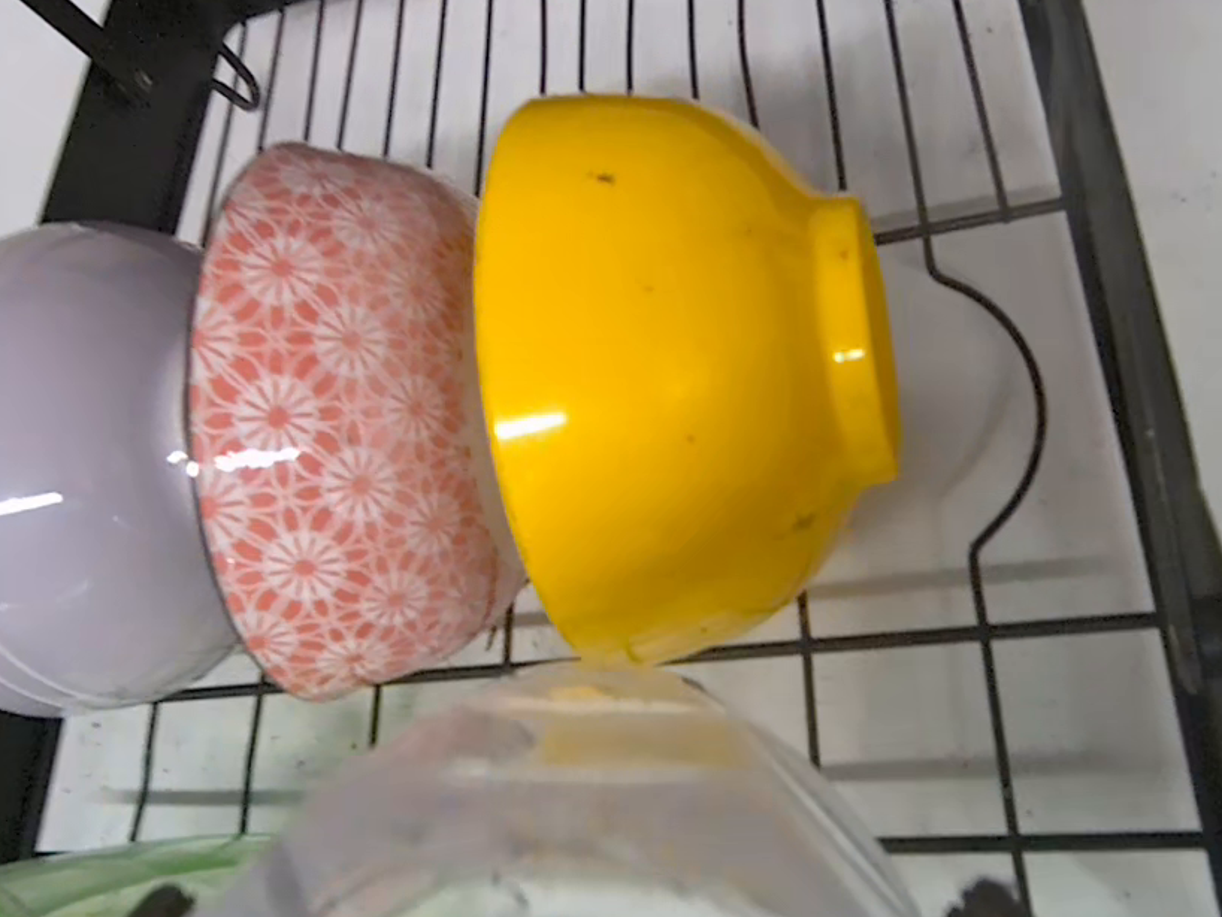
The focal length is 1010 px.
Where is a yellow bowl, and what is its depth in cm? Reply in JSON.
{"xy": [675, 283], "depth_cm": 16.2}
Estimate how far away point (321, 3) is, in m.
0.38
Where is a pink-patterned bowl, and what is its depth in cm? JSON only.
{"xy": [347, 495], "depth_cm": 17.8}
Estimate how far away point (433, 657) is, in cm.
20.9
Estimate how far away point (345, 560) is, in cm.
18.2
